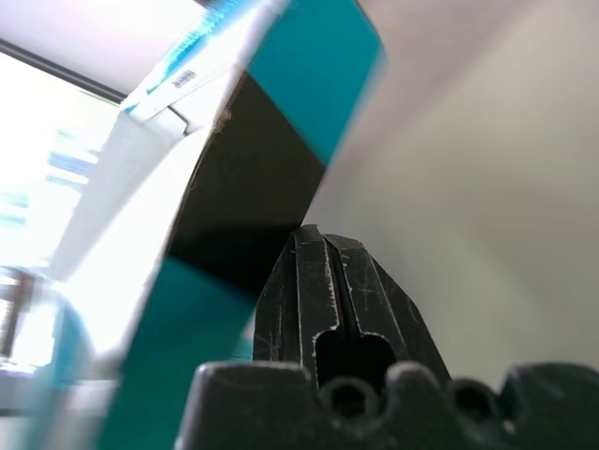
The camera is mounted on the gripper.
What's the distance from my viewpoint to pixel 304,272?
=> about 6.8 cm
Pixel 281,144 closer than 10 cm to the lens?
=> yes
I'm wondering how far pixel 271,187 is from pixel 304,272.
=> about 2.7 cm
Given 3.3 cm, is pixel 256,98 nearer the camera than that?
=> no
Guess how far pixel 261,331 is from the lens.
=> about 6.4 cm
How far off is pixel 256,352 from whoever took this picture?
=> about 6.1 cm
